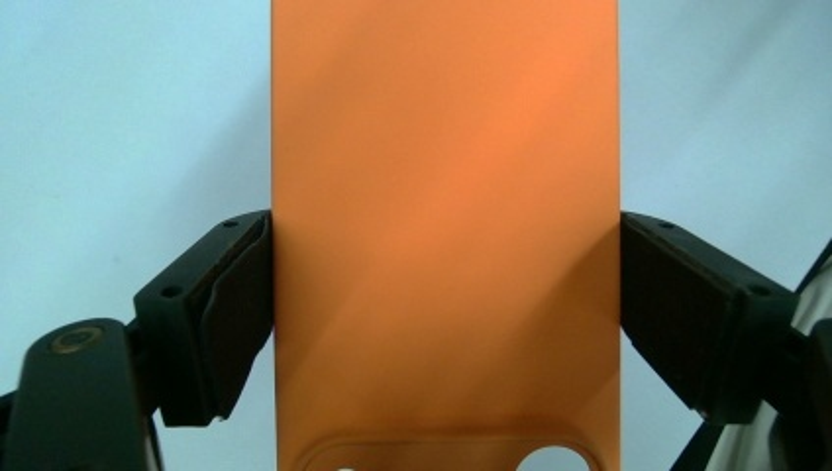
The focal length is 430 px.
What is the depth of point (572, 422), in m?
0.087
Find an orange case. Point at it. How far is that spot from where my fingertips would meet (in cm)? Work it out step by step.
Where the fingertips would meet: pixel (454, 243), depth ≈ 11.2 cm
Orange case: pixel (446, 99), depth ≈ 8.4 cm
Forward = object depth - fingertip depth = 8.4 - 11.2 = -2.8 cm
Right of the fingertips ≈ -0.4 cm
Down from the fingertips ≈ -2.9 cm
Straight-line distance = sqrt(forward^2 + right^2 + down^2) = sqrt((-2.8)^2 + (-0.4)^2 + (-2.9)^2) = 4.1 cm
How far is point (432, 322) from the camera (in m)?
0.085
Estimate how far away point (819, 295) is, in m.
0.212
